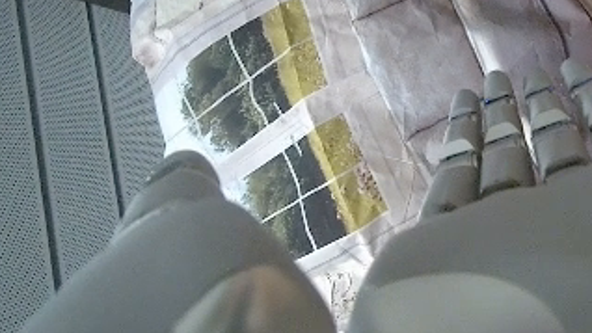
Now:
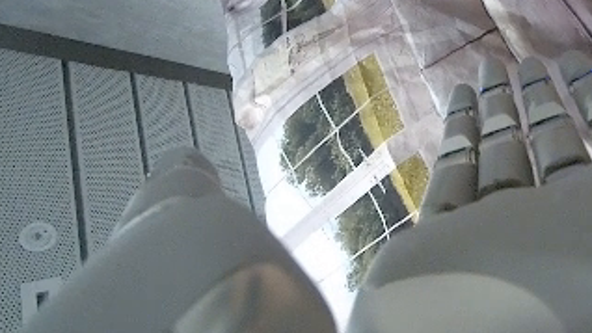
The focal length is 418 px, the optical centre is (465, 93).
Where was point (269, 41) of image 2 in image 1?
out of view
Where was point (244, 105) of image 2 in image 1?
[142, 38]
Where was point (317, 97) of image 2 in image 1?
[228, 39]
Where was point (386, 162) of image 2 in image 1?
[304, 122]
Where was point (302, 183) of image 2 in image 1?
[206, 135]
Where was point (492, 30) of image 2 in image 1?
out of view
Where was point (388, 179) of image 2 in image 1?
[305, 140]
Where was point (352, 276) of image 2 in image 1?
hidden
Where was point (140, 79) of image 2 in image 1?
out of view
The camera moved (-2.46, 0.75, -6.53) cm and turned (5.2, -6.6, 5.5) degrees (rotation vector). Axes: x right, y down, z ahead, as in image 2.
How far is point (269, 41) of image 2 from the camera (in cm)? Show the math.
Match in image 1: out of view, so can't triangulate
Depth ≈ 88.1 cm
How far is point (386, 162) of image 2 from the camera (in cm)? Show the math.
Match in image 1: (304, 122)
Lens distortion: small
Corrected for the turn = (304, 122) rotated by (-5.2, 6.6, -5.5) degrees = (361, 171)
Disparity in x = 361 - 386 = -25 px
Pixels from centre = 361 - 465 = -104 px
Depth = (focal length · move right - pixels from centre · move ahead) / disparity = (418 · (-2.46) - (-104) · (-6.53)) / (-25) = (-1028.28 - 679.12) / (-25) = -1707.4 / (-25) = 68.3 cm
